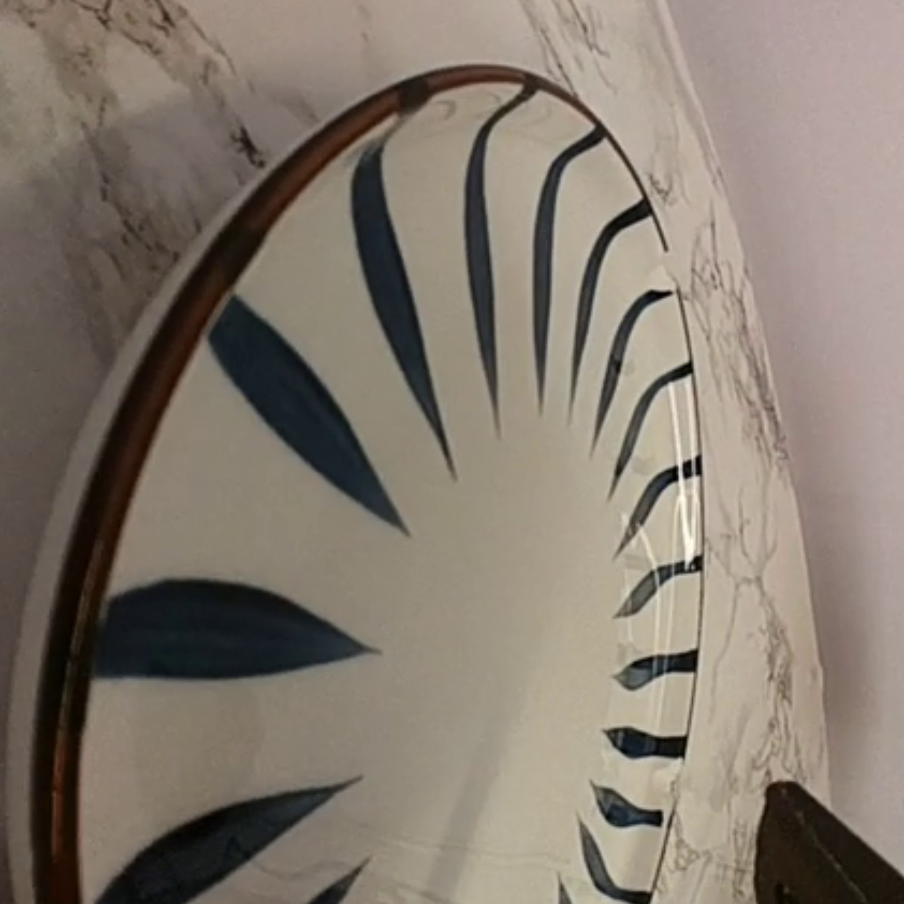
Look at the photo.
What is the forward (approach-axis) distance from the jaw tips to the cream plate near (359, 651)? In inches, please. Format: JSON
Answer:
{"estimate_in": 1.2}
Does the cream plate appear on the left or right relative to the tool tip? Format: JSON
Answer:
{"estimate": "left"}
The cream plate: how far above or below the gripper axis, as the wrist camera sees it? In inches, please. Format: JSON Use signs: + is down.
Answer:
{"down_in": -0.3}
